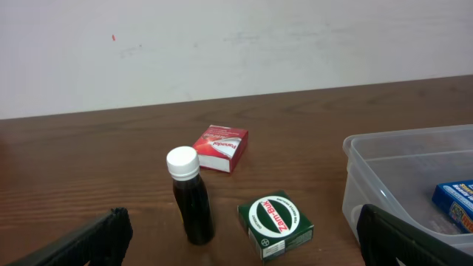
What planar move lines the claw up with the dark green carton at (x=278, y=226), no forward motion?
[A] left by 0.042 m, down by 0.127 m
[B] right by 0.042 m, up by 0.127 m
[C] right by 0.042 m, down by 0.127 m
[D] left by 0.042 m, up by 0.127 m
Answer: [C]
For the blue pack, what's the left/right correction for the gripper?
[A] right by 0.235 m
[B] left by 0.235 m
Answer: [A]
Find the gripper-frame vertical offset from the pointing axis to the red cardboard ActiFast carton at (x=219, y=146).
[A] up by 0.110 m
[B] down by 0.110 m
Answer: [B]
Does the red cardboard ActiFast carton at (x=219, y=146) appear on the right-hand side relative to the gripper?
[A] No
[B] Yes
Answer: [A]
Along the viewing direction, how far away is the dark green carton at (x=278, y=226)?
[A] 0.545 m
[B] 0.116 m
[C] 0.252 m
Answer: [C]
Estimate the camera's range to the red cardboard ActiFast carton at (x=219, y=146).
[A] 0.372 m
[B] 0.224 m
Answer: [A]
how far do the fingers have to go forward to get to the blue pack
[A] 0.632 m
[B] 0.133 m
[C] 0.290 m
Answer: [B]
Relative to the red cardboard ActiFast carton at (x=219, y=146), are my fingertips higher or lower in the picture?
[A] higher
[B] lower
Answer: [B]
